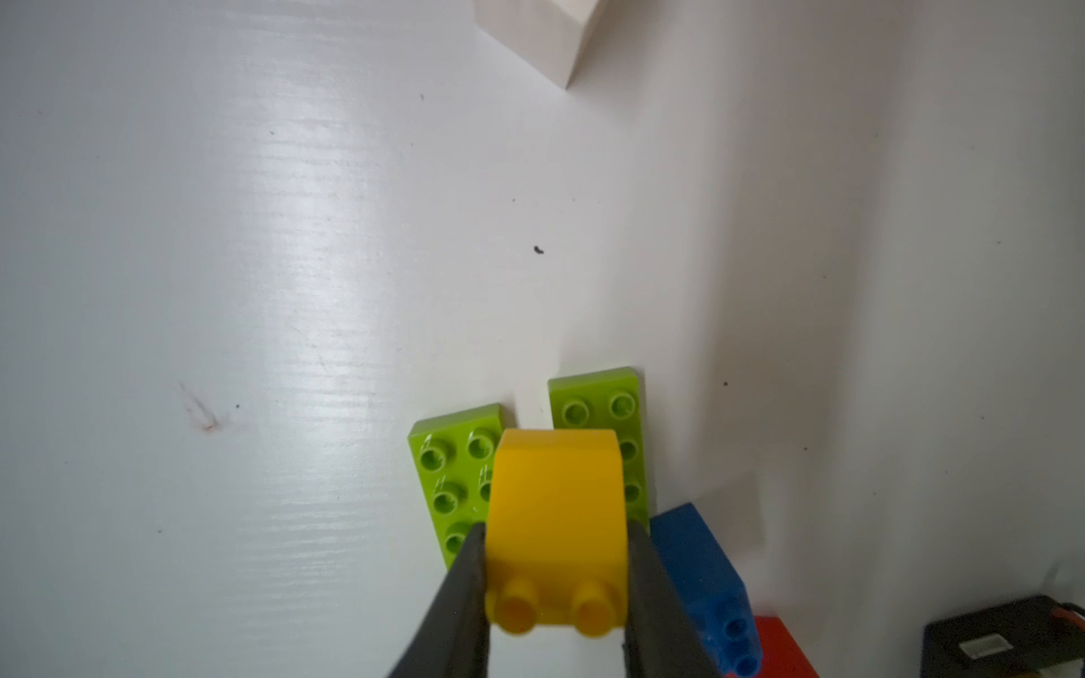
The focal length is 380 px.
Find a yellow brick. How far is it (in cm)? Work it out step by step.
Position in the image: (555, 528)
Opposite edges: (486, 532), (626, 532)
Size in the image = 626 - 486 = 140 px
Real size ~ 3.1 cm
Depth = focal length * real size / size in the image = 380 * 3.1 / 140 = 8.4 cm
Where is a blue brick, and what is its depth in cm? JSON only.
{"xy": [702, 573], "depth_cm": 12.8}
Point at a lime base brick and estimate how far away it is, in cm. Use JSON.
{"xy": [454, 441], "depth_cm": 12.9}
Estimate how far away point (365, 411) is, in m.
0.13
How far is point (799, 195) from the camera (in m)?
0.13
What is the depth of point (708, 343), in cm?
14.1
